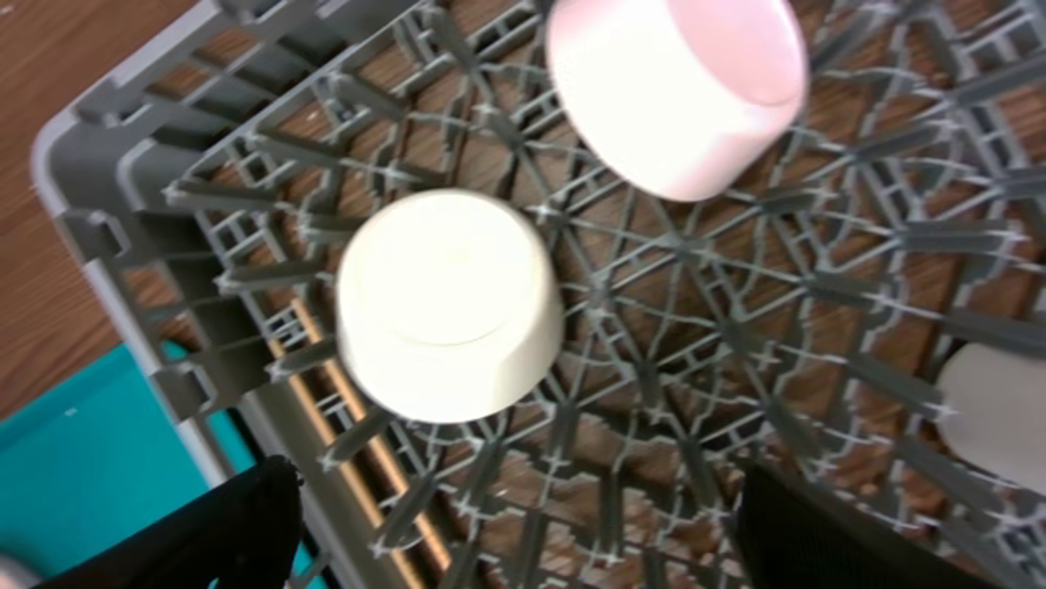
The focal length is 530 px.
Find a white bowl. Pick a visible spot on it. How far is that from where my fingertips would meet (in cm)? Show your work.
Where the fingertips would meet: pixel (517, 487), depth ≈ 9.5 cm
White bowl: pixel (448, 292), depth ≈ 23.6 cm
Forward = object depth - fingertip depth = 23.6 - 9.5 = 14.1 cm
Right of the fingertips ≈ -3.1 cm
Down from the fingertips ≈ -3.5 cm
Distance = √(forward² + right² + down²) = √(14.1² + (-3.1)² + (-3.5)²) = 14.9 cm
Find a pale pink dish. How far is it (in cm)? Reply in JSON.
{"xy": [680, 79], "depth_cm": 19.2}
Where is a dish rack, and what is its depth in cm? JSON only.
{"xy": [775, 303], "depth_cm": 29.7}
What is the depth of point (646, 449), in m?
0.325
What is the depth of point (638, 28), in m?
0.193
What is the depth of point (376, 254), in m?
0.242
